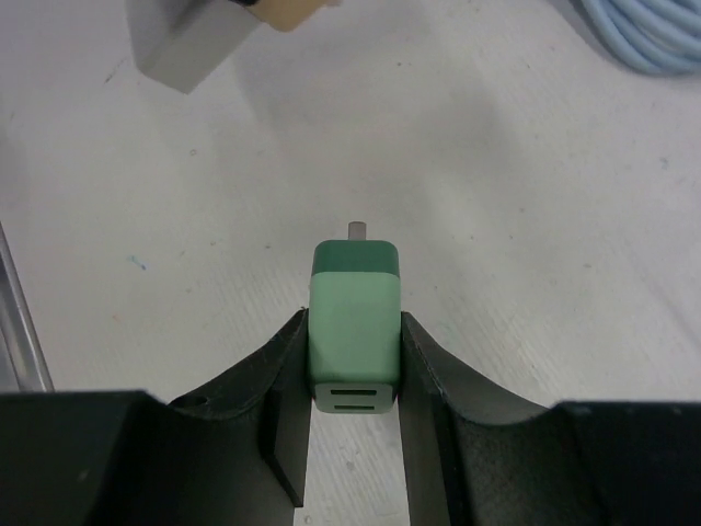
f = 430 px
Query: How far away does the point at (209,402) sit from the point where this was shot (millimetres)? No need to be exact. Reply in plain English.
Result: I'd say 72 mm.
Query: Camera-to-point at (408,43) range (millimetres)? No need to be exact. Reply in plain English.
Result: Roughly 268 mm.
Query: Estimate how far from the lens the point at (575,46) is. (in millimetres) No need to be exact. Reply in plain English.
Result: I'd say 248 mm.
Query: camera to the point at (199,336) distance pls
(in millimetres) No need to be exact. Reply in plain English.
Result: Depth: 255 mm.
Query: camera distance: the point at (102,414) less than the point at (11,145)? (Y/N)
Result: Y
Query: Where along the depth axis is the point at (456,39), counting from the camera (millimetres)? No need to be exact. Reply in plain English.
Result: Maybe 263 mm.
